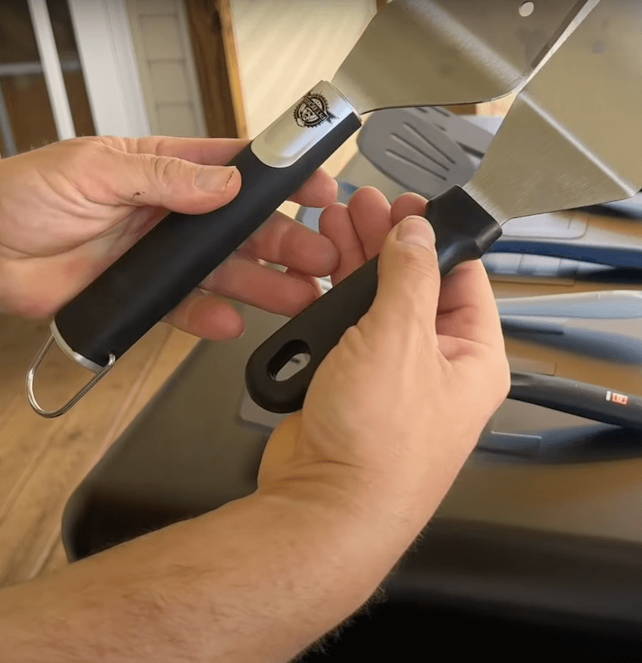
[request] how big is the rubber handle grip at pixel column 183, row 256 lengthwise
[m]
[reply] Best guess, 0.145 metres.
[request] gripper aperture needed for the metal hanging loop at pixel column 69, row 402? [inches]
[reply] 1.2 inches wide.
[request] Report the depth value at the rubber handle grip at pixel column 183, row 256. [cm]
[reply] Maybe 39.0 centimetres.
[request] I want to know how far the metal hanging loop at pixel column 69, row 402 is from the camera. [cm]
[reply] About 40.1 centimetres from the camera.
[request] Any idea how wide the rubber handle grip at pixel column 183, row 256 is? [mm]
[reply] roughly 27 millimetres
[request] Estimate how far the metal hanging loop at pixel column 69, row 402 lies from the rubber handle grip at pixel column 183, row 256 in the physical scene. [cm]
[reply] The distance is about 7.7 centimetres.
